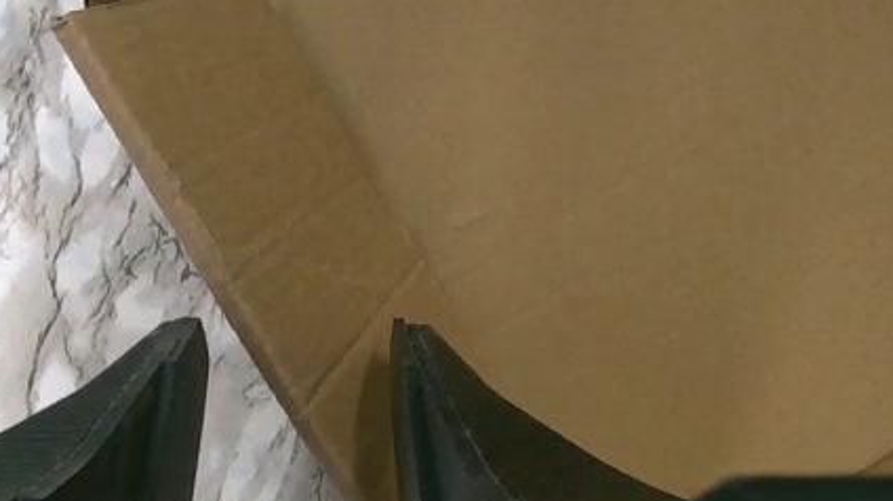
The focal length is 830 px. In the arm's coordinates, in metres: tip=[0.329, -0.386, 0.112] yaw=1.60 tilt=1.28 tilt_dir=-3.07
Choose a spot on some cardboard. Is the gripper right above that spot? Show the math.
Cardboard: pixel (637, 114)
Spot straight below the gripper: (296, 344)
Offset right in the picture ~ 0.075 m
Offset up in the picture ~ 0.062 m
Picture right, in the arm's axes = (cos(yaw), sin(yaw)) = (cos(1.60), sin(1.60)) = (-0.029, 1.000)
Picture up, in the arm's axes = (-sin(yaw), cos(yaw)) = (-1.000, -0.029)
Move = offset right * picture right + offset up * picture up = 0.075 * (-0.029, 1.000) + 0.062 * (-1.000, -0.029) = (-0.064, 0.073) m
New position = tip + move = (0.329, -0.386) + (-0.064, 0.073) = (0.265, -0.313) m
Distance to move = sqrt((-0.064)**2 + 0.073**2) = 0.097 m
Lined up (within 0.02 m)? 0.097 >= 0.02, so no
